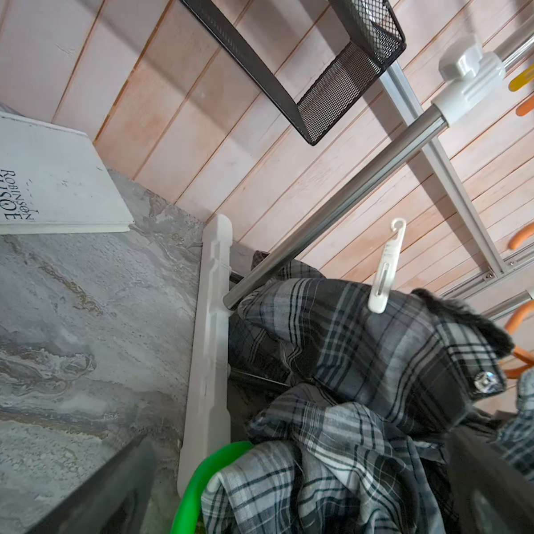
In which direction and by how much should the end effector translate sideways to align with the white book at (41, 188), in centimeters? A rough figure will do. left by 29cm
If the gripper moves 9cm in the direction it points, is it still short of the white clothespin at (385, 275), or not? yes
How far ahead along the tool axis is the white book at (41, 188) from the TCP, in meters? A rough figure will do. 0.27m
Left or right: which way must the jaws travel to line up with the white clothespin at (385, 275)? right
